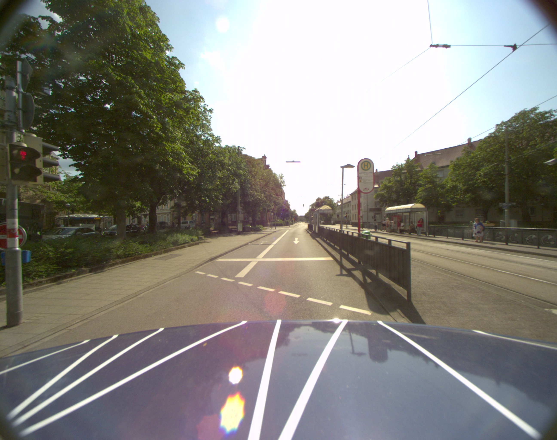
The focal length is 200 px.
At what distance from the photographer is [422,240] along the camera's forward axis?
49.0 ft

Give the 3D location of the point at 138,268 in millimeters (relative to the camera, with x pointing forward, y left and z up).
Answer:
(7044, 5080, -1660)

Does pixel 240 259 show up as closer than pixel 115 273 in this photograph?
No

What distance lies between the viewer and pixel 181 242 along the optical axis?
10.8 metres

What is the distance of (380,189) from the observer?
47552mm

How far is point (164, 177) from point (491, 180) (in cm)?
3313

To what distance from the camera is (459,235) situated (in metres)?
14.1

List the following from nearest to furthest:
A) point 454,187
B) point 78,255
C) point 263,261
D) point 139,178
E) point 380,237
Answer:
point 78,255, point 263,261, point 139,178, point 380,237, point 454,187

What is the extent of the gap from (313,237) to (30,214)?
667 inches

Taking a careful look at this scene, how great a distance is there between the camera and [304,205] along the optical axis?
5604cm

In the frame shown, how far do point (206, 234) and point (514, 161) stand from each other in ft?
104

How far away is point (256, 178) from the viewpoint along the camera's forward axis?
85.4 feet

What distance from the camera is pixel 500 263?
7.16 metres

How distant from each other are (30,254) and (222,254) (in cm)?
614

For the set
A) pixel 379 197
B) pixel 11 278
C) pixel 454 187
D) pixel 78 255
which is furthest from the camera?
pixel 379 197

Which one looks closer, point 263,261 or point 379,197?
point 263,261

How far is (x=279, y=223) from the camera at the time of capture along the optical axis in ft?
187

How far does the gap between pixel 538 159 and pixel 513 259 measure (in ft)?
66.0

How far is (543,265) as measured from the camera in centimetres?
692

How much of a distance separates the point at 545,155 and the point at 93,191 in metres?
35.1

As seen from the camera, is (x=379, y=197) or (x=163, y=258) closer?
(x=163, y=258)

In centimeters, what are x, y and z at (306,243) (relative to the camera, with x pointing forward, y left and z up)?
(1438, -200, -156)

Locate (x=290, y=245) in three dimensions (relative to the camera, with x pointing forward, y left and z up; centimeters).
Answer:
(1417, -82, -170)
